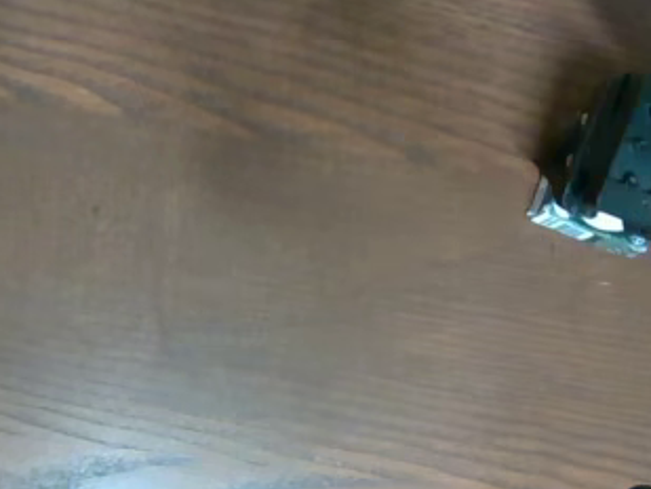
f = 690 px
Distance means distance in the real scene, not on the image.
1. How much distance lies between the point at (466, 247) and the point at (437, 270), point to point?
22 mm
2. i need the depth for the point at (510, 245)
408 mm
3. distance the point at (144, 443) and the point at (169, 70)
209 mm
4. From the viewpoint of this shot, is the point at (333, 207) under 900 mm away? Write 1 for yes and 0 for no.
1
